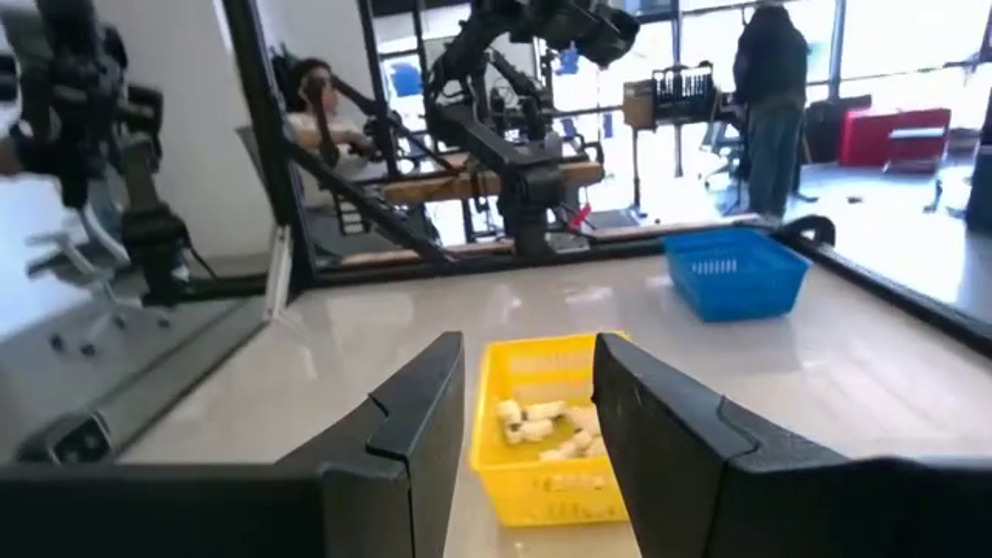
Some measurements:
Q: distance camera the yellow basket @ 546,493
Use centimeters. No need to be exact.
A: ~30 cm
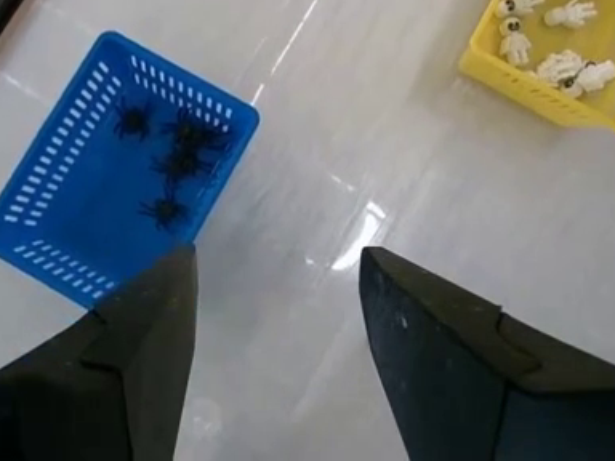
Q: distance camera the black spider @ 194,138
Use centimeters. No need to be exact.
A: ~36 cm
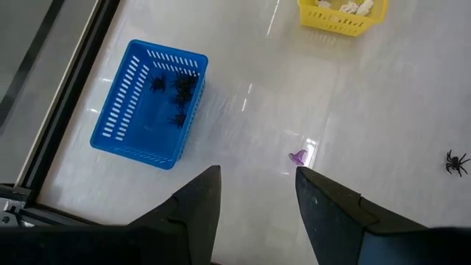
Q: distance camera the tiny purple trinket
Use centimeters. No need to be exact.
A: ~33 cm
